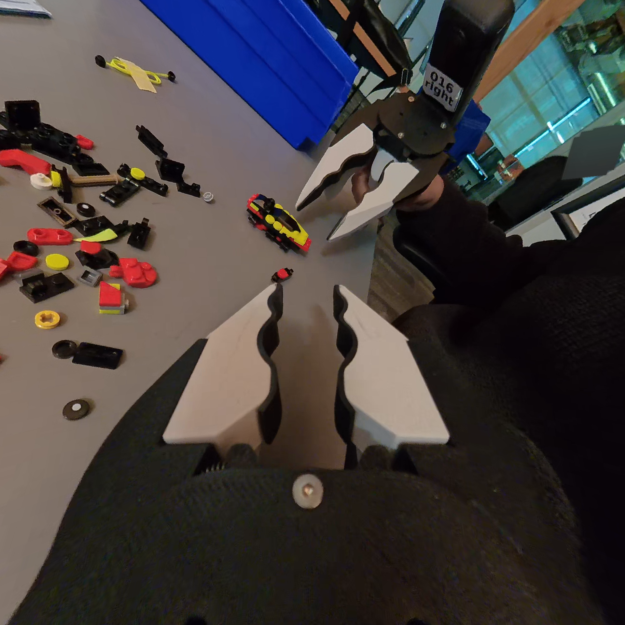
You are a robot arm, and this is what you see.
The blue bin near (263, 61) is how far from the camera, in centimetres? 30.8 centimetres, roughly.
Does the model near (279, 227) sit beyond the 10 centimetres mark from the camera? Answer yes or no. Yes
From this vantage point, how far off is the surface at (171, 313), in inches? Depth: 5.9 inches.
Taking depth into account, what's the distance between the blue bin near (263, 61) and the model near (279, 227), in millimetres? Around 239 millimetres, point to point.
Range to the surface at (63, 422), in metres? It's about 0.103 metres away.
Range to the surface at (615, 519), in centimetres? Depth: 12.4 centimetres.
